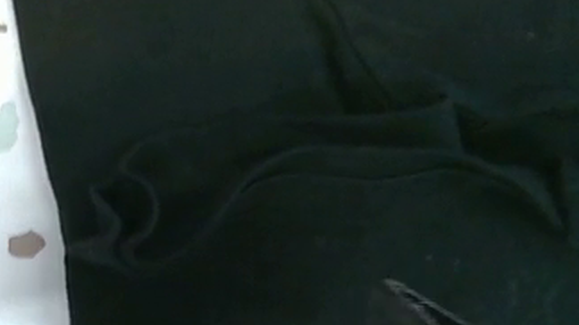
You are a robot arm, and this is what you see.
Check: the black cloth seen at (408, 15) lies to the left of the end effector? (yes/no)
No

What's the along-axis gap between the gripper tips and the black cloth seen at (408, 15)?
0.090 m

